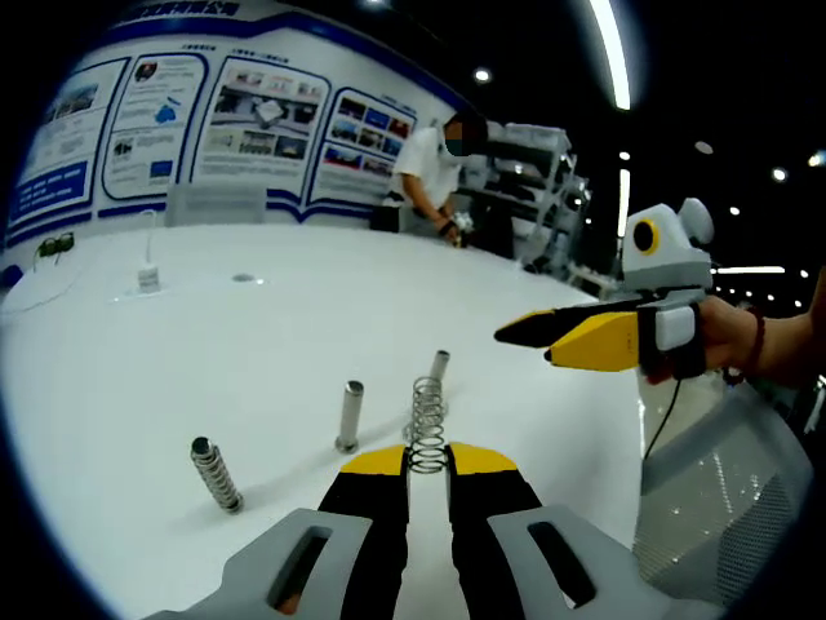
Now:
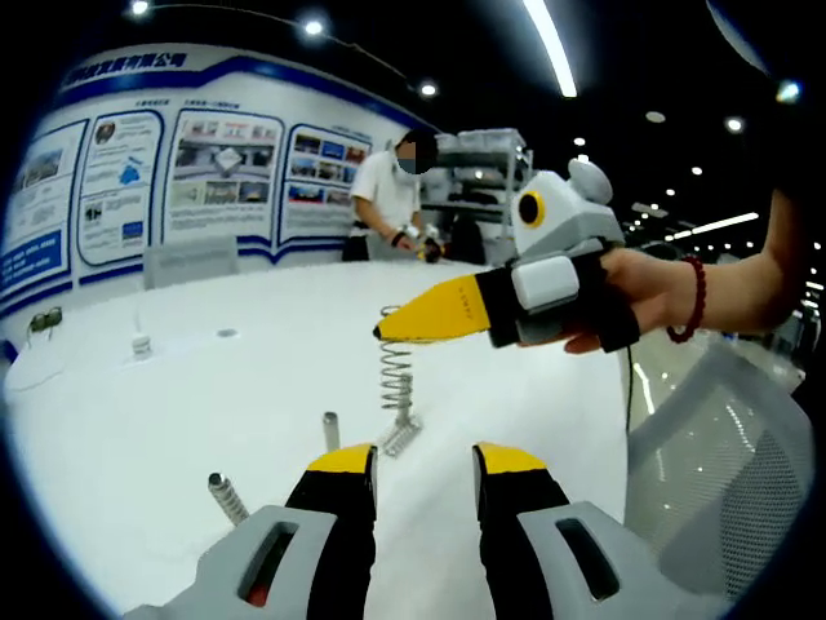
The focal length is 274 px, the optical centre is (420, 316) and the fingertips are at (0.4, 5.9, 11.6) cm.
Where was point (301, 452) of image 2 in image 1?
[309, 424]
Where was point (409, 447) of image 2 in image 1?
[433, 434]
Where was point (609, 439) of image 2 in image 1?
[627, 460]
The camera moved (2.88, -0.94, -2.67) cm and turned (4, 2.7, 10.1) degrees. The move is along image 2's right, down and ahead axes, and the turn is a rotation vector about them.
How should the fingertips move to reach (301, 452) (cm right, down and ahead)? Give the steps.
Same point in image 1: (309, 424)
Lens distortion: too large to triangulate
Depth by eye ≈ 20.6 cm
Right of the camera ≈ -10.6 cm
Down from the camera ≈ 12.1 cm
From the fingertips = (right, down, depth) − fingertips = (-10.6, 12.1, 20.6) − (0.4, 5.9, 11.6) = (-11.0, 6.2, 9.0) cm
Between the fingers? no
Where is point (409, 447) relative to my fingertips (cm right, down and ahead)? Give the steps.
Same point in image 1: (433, 434)
Lens distortion: too large to triangulate
Depth by eye ≈ 23.5 cm
Right of the camera ≈ -1.0 cm
Down from the camera ≈ 12.2 cm
From the fingertips = (right, down, depth) − fingertips = (-1.0, 12.2, 23.5) − (0.4, 5.9, 11.6) = (-1.4, 6.3, 11.9) cm
Between the fingers? no
